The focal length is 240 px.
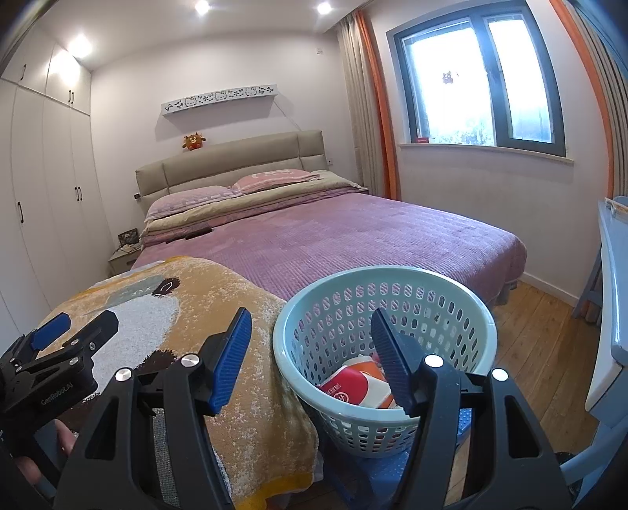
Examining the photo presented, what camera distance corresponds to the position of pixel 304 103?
7.546ft

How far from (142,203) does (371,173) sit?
7.789ft

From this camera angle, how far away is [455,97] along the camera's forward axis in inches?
56.97

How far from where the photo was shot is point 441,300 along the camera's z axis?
0.32m

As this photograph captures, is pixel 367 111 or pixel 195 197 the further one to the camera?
pixel 367 111

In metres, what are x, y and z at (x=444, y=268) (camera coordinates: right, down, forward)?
(0.405, 0.043, 0.676)

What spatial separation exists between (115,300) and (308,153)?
7.642 feet

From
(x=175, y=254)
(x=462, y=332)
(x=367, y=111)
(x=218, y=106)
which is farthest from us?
(x=367, y=111)

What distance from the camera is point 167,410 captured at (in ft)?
0.17

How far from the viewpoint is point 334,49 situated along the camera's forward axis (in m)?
2.18

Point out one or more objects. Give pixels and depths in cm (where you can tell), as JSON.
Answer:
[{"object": "purple-covered bed", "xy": [353, 235], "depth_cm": 102.0}, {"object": "pale green perforated basket", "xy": [451, 298], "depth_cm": 30.5}, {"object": "blue stool", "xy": [393, 471]}, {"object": "window", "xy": [483, 79]}]

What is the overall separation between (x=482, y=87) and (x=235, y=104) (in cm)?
226.2

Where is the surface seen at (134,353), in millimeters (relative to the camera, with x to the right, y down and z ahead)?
(-221, 122, 219)

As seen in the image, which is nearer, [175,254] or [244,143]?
[175,254]

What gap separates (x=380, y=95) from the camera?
1954 millimetres

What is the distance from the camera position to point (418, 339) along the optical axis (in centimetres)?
37.3

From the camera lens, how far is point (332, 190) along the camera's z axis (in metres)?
1.87

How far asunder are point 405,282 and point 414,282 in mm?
16
